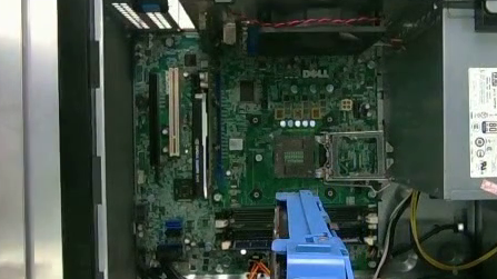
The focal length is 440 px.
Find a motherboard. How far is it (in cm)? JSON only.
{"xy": [237, 128], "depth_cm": 44.3}
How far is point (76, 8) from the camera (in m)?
0.28
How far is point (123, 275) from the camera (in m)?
0.37
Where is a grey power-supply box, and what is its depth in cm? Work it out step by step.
Location: (467, 128)
Edges: (468, 6), (468, 199)
Size in pixels = 199 − 6 = 193 px
True size ≈ 13.7 cm
Distance = focal length × true size / size in pixels = 440 × 13.7 / 193 = 31.2 cm
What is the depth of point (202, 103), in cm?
37.2
